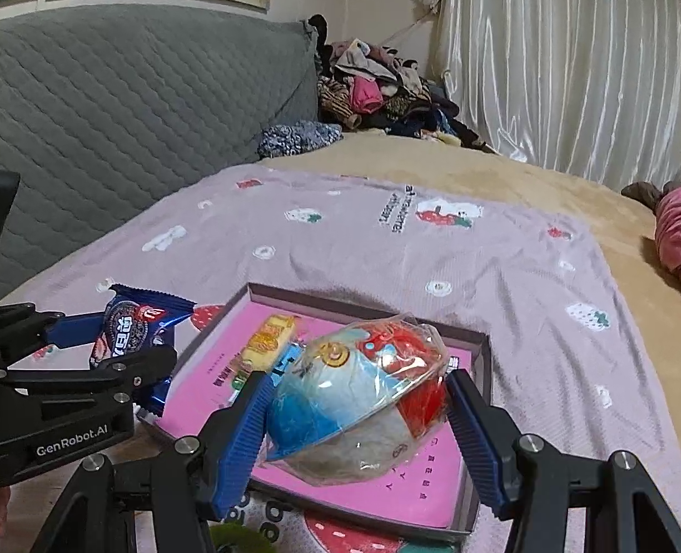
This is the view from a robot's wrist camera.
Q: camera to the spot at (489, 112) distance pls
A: 77.4 inches
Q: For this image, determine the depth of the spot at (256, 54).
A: 42.5 inches
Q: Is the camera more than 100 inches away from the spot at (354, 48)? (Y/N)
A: N
